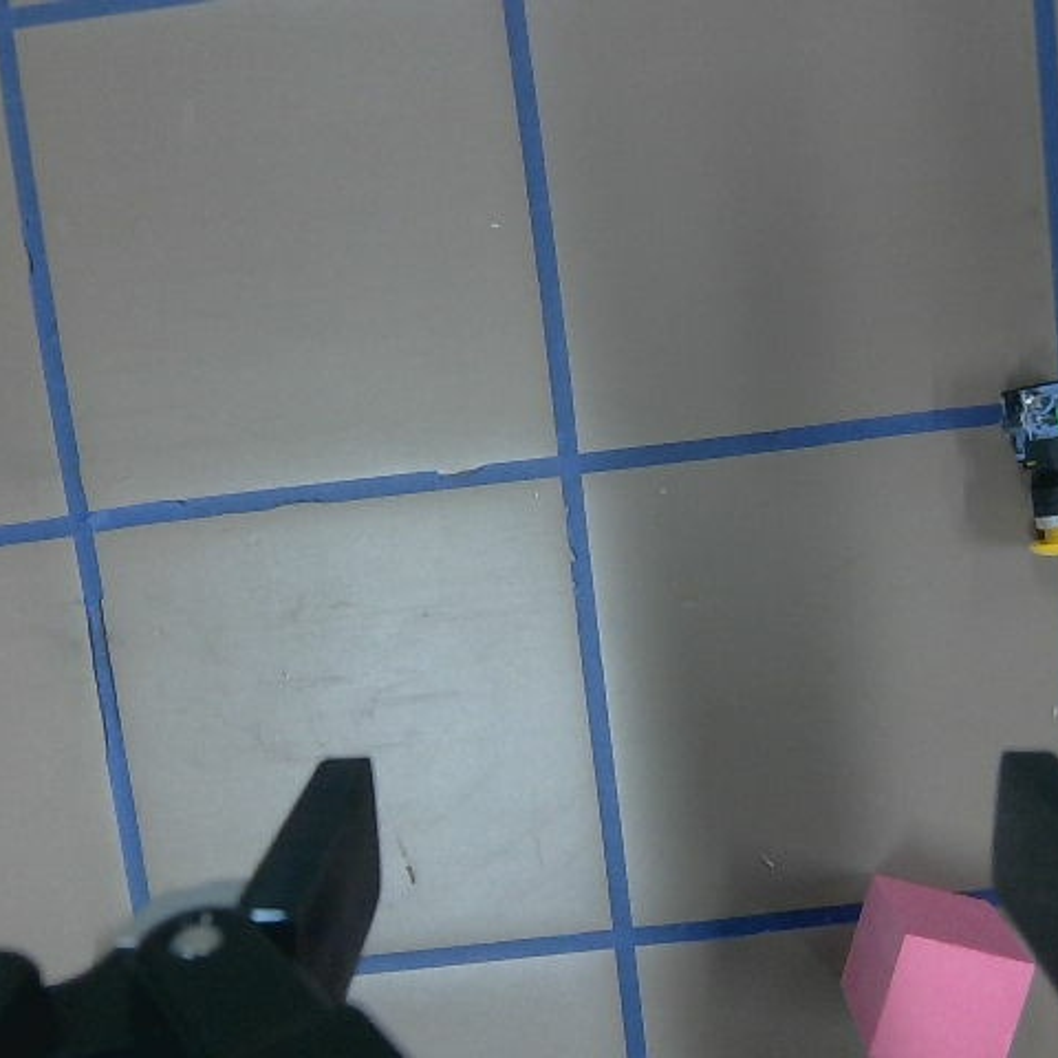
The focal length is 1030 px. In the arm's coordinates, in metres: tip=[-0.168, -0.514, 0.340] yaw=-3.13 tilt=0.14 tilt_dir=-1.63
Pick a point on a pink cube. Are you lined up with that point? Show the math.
Pink cube: at (937, 975)
Going straight down, the gripper lands at: (646, 557)
Gap right in the picture ≈ 0.123 m
Gap up in the picture ≈ -0.178 m
Picture right, in the arm's axes = (cos(yaw), sin(yaw)) = (cos(-3.13), sin(-3.13)) = (-1.000, -0.012)
Picture up, in the arm's axes = (-sin(yaw), cos(yaw)) = (0.012, -1.000)
Move = gap right × picture right + gap up × picture up = 0.123 × (-1.000, -0.012) + (-0.178) × (0.012, -1.000) = (-0.125, 0.177) m
New position = tip + move = (-0.168, -0.514) + (-0.125, 0.177) = (-0.293, -0.337) m
Distance to move = √((-0.125)² + 0.177²) = 0.217 m
Lined up (within 0.02 m)? 0.217 ≥ 0.02, so no
